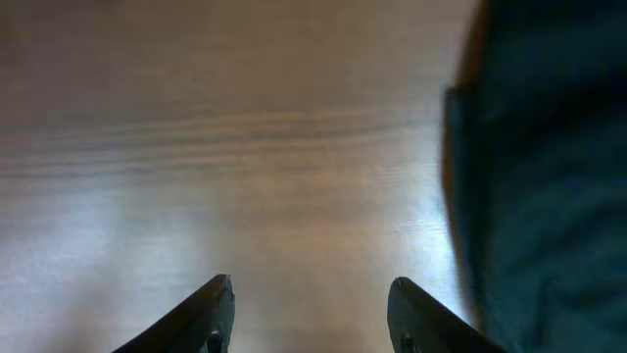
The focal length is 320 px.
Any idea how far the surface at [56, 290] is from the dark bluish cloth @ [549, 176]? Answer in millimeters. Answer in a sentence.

The distance separating the surface at [56, 290] and the dark bluish cloth @ [549, 176] is roughly 428 mm.

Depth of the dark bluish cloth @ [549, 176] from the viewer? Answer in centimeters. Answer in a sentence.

Looking through the camera, the dark bluish cloth @ [549, 176] is about 17.6 cm away.

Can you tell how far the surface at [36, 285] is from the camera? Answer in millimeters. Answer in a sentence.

The distance from the camera to the surface at [36, 285] is 315 mm.

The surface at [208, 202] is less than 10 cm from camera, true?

Nope

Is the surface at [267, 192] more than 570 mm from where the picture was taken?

Nope

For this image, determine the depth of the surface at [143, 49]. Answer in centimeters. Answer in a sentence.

The surface at [143, 49] lies at roughly 20.5 cm from the camera.

